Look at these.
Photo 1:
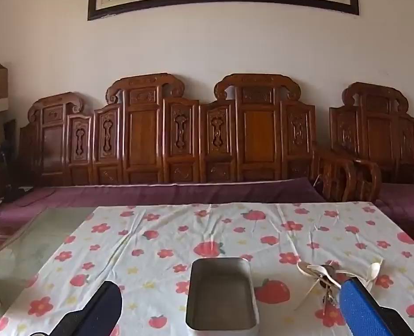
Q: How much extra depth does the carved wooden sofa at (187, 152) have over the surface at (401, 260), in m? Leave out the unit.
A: 1.068
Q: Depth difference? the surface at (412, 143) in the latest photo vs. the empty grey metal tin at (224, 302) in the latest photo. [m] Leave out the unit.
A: 0.981
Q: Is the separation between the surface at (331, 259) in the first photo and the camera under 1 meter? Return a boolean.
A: true
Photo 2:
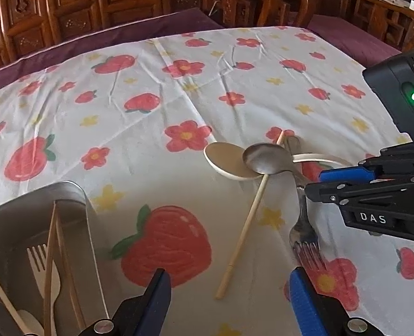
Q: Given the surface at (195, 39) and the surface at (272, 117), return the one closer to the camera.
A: surface at (272, 117)
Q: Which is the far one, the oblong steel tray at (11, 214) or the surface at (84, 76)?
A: surface at (84, 76)
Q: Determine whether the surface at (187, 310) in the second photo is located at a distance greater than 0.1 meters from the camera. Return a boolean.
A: true
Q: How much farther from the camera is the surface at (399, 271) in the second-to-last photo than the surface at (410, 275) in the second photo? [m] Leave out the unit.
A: 0.322
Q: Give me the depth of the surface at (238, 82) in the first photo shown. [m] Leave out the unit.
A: 1.568
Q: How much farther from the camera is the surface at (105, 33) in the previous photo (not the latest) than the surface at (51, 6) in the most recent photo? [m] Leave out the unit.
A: 0.754
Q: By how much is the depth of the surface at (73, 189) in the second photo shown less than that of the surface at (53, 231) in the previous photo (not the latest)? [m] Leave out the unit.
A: 0.622
